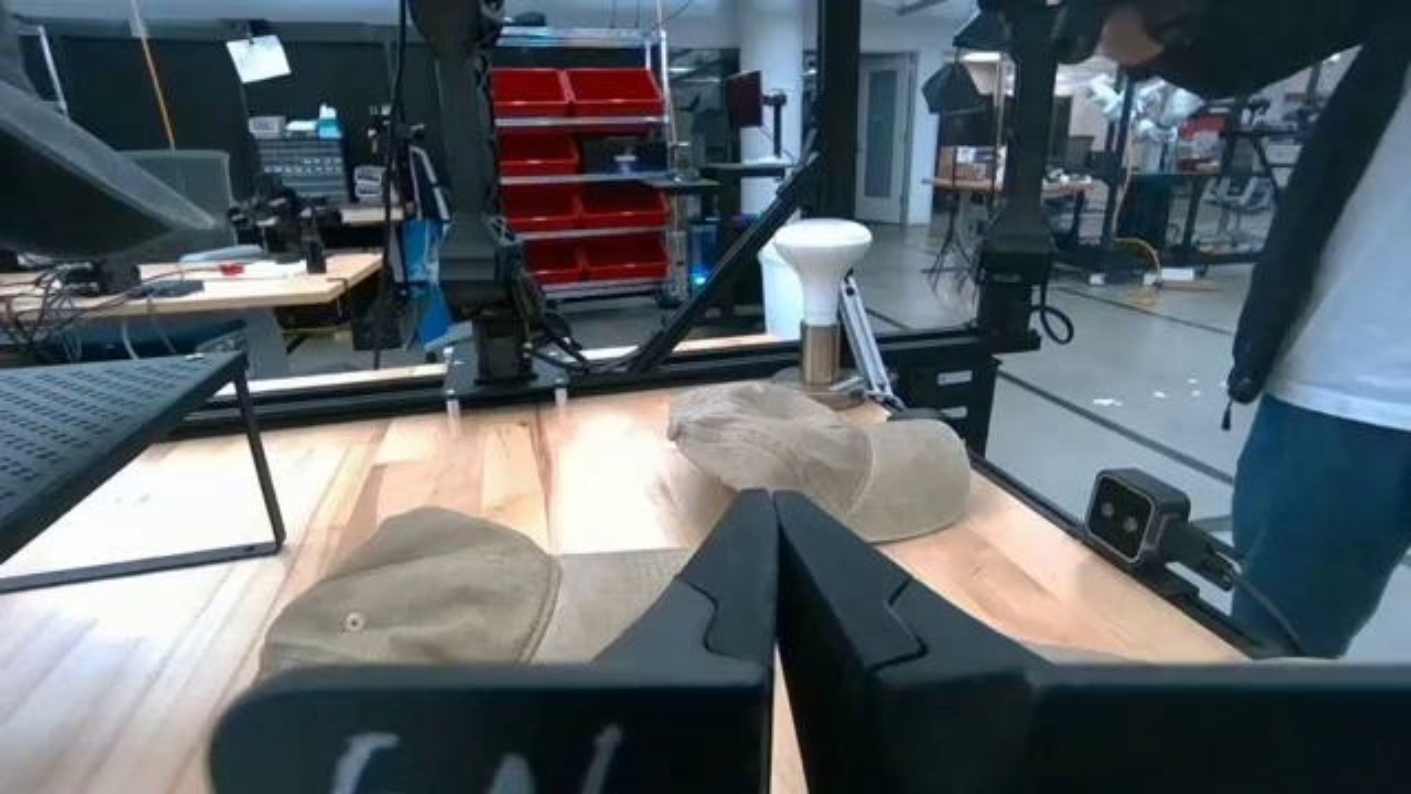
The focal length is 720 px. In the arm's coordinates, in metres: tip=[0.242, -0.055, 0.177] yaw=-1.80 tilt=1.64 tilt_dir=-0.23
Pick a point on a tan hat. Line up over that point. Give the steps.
Tan hat: at (885, 473)
Going straight down, the gripper lands: below the picture
Error right in the picture ≈ 0.104 m
Error up in the picture ≈ 0.353 m
Picture right, in the arm's axes = (cos(yaw), sin(yaw)) = (cos(-1.80), sin(-1.80)) = (-0.227, -0.974)
Picture up, in the arm's axes = (-sin(yaw), cos(yaw)) = (0.974, -0.227)
Move = error right × picture right + error up × picture up = 0.104 × (-0.227, -0.974) + 0.353 × (0.974, -0.227) = (0.320, -0.181) m
Goal = tip + move = (0.242, -0.055) + (0.320, -0.181) = (0.562, -0.236) m
Distance to move = √(0.320² + (-0.181)²) = 0.368 m
Lined up before moving (within 0.02 m)? 0.368 ≥ 0.02, so no
